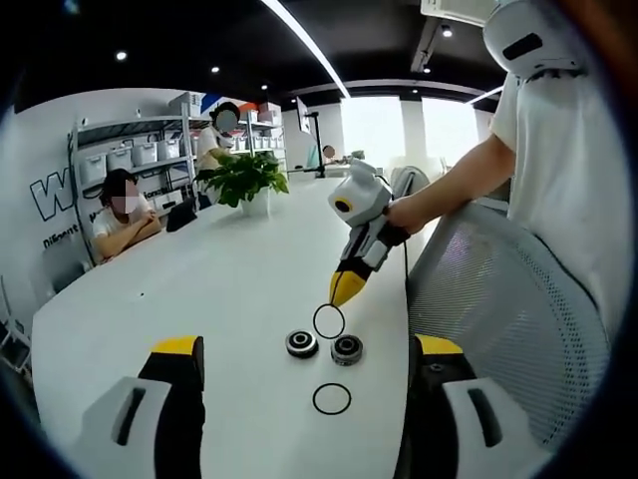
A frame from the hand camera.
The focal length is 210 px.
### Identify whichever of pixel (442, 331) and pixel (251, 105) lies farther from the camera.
Pixel (251, 105)

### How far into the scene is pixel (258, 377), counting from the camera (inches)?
8.9 inches

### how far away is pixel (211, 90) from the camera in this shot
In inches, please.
109.2 inches

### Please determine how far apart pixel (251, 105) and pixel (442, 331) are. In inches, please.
206.3 inches

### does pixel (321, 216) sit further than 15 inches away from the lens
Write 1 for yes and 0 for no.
1

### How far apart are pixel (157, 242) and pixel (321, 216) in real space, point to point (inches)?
29.5 inches

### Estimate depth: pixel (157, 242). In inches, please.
29.8 inches

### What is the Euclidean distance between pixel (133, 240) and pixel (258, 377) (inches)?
40.0 inches

